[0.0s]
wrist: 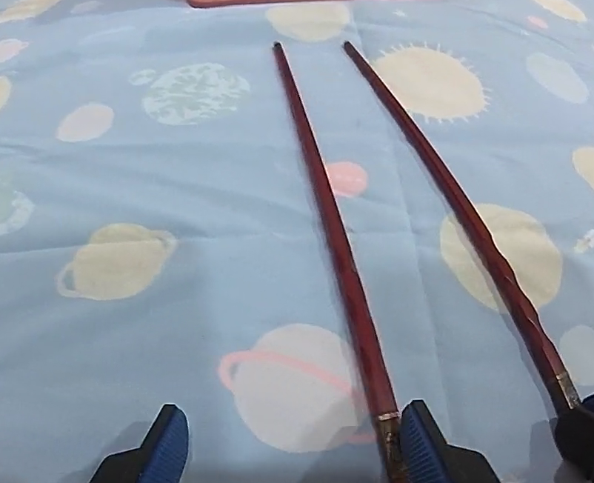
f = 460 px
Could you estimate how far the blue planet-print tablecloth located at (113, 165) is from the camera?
18.5 cm
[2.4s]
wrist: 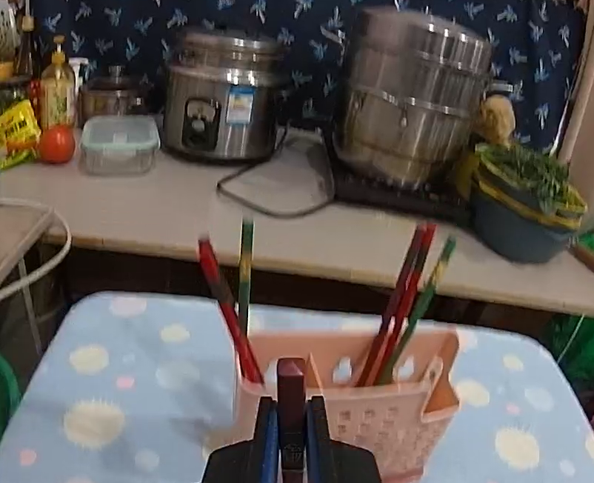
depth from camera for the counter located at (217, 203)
76.1 cm
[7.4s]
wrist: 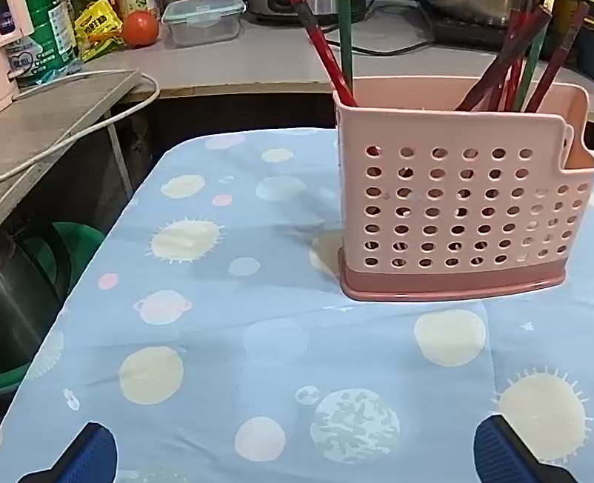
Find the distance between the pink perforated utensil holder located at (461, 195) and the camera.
27.4 cm
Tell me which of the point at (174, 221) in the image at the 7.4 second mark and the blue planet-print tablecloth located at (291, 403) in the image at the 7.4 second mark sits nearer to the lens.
the blue planet-print tablecloth located at (291, 403) in the image at the 7.4 second mark
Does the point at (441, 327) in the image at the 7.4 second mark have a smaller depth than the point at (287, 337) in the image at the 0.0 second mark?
no
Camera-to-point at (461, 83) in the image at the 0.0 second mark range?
22.9 cm
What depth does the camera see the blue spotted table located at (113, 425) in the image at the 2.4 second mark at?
39.2 cm
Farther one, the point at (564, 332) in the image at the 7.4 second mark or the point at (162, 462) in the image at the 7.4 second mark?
the point at (564, 332) in the image at the 7.4 second mark
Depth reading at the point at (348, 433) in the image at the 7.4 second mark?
24.7 cm
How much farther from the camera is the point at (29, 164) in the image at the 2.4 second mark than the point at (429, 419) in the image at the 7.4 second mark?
55.0 cm
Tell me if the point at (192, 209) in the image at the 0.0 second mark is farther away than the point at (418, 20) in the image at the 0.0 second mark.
no
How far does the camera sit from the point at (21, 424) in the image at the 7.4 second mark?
25.6 cm
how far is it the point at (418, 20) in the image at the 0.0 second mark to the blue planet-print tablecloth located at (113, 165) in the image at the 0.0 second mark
20.9 cm
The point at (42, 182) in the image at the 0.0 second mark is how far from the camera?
17.9 cm
